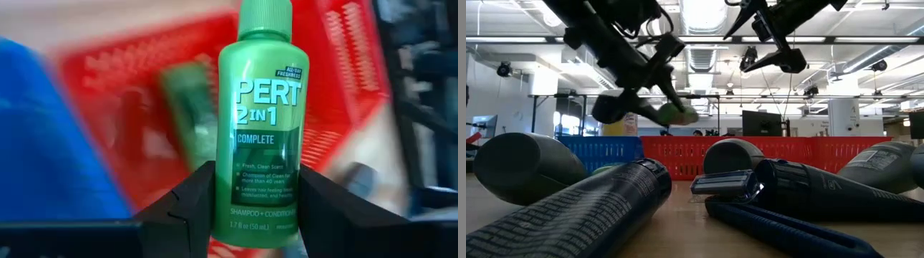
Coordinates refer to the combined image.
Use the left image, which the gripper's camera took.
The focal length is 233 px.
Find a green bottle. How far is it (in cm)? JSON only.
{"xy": [261, 122], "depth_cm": 8.2}
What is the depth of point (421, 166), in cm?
49.5
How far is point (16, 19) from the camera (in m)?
0.131
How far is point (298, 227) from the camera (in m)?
0.090
